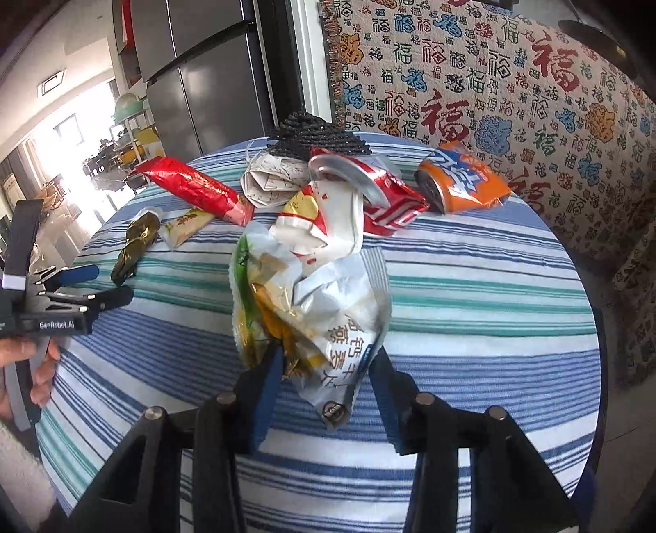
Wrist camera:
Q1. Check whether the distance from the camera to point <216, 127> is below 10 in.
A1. No.

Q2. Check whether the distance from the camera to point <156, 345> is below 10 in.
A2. Yes.

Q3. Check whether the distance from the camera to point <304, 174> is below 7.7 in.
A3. No.

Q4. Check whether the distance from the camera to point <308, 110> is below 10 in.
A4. No.

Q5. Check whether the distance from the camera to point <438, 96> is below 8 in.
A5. No.

